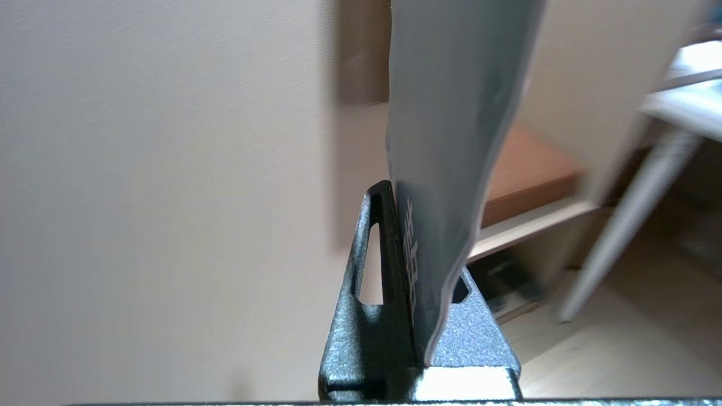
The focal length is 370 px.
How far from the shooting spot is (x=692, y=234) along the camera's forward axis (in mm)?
1358

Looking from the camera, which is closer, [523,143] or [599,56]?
[599,56]

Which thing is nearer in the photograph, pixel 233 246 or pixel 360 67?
pixel 360 67

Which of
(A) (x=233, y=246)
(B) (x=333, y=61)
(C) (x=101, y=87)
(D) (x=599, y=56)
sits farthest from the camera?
(D) (x=599, y=56)

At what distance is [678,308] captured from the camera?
3.937 ft

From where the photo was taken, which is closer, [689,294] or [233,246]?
[233,246]

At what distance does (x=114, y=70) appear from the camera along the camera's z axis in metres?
0.211

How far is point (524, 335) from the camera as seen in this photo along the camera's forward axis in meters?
1.092

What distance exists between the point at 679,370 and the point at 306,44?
1365 mm

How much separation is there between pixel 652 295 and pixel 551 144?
2.371 ft

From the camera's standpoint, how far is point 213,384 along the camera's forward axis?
0.416 metres

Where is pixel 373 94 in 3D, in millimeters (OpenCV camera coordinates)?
(9, -85, 278)

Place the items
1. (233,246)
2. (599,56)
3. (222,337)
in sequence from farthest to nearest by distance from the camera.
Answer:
(599,56) > (222,337) > (233,246)

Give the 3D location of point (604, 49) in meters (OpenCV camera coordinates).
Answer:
(0.531, -0.342, 0.795)

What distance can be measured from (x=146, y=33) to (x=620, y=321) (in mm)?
1408

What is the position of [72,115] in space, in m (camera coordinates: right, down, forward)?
(-0.168, -0.053, 0.212)

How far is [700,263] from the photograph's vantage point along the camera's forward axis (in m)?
1.351

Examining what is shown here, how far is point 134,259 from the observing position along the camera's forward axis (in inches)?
11.11

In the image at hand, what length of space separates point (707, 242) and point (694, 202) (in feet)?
1.272

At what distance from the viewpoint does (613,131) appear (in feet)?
2.690

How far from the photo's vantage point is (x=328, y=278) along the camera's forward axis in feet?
1.370

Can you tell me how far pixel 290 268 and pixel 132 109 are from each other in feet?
0.672

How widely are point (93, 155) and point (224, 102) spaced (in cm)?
8.7
